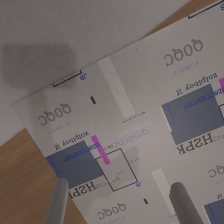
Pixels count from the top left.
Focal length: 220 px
* **closer one (the spot at pixel (184, 16), the spot at pixel (219, 126)):** the spot at pixel (184, 16)
* **the spot at pixel (20, 7) distance from lens:** 0.157m
* **far object the spot at pixel (87, 102) vs the spot at pixel (128, 179):** the spot at pixel (128, 179)
* **dist the spot at pixel (87, 102) to the spot at pixel (20, 7):** 0.089m
* **the spot at pixel (22, 166) distance to camera:** 0.200m
* **point-to-point distance the spot at pixel (219, 126)–the spot at pixel (184, 16):** 0.097m
* **the spot at pixel (220, 153) camera distance:** 0.206m
